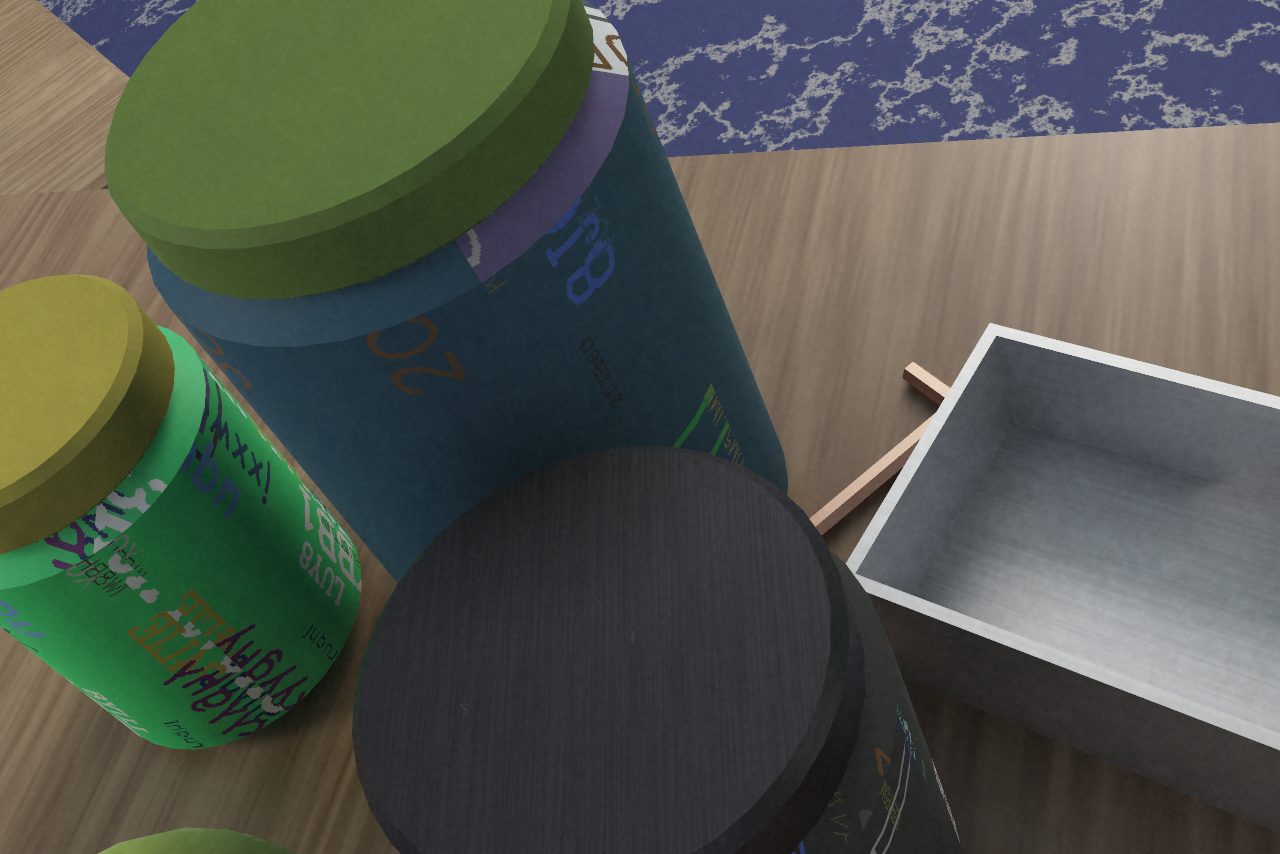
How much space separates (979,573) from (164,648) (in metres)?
0.165

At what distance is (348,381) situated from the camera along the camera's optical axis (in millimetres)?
228

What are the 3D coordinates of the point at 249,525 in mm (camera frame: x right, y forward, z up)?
(-80, 298, -20)

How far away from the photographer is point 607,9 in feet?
5.837

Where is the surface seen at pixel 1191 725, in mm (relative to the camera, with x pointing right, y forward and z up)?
(89, 236, -48)

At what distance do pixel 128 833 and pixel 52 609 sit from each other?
72 millimetres

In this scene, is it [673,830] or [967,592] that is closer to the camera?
[673,830]

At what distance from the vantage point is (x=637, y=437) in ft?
0.842

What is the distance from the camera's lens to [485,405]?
235 mm

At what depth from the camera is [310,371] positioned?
22.7 centimetres

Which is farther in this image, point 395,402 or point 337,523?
point 337,523

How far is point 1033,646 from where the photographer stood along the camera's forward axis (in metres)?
0.249

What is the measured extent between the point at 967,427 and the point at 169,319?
0.249 meters

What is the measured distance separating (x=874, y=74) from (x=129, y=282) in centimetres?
122.2

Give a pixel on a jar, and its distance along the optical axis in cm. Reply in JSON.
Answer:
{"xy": [429, 247], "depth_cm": 21.4}

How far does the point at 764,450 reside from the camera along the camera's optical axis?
0.300 m

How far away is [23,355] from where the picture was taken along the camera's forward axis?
0.924ft

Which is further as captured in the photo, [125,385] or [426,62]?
[125,385]
